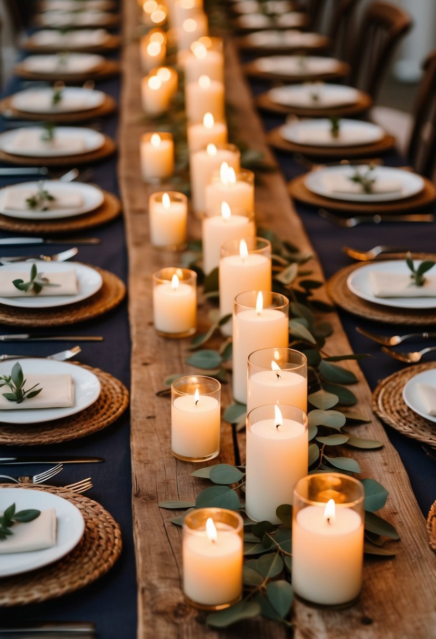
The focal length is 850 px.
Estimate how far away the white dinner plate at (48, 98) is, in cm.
293.2
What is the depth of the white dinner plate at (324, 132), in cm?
264.8
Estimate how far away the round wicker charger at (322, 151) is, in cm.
256.2
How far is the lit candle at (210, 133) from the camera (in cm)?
222.9
